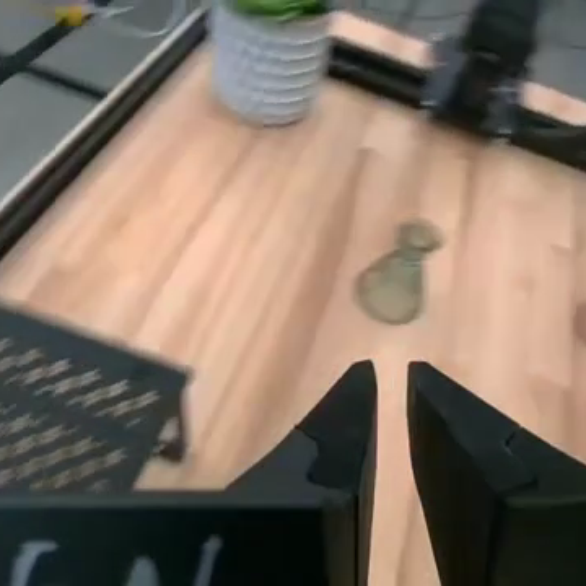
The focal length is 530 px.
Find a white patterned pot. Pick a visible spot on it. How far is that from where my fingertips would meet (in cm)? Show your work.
Where the fingertips would meet: pixel (394, 390), depth ≈ 11.0 cm
White patterned pot: pixel (271, 54), depth ≈ 54.8 cm
Ahead = object depth - fingertip depth = 54.8 - 11.0 = 43.8 cm
Right of the fingertips ≈ -8.8 cm
Down from the fingertips ≈ -27.3 cm
Total distance = sqrt(ahead^2 + right^2 + down^2) = sqrt(43.8^2 + (-8.8)^2 + (-27.3)^2) = 52.4 cm
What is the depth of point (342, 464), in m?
0.065
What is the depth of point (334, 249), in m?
0.538
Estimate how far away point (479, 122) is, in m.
0.702
